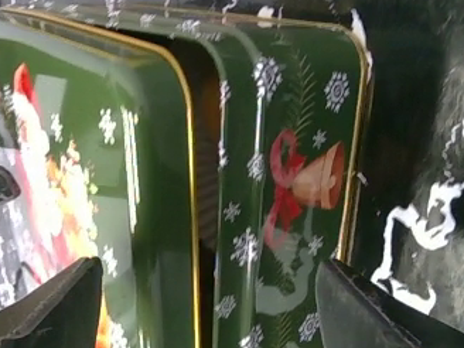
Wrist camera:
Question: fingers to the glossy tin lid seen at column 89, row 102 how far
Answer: 2 in

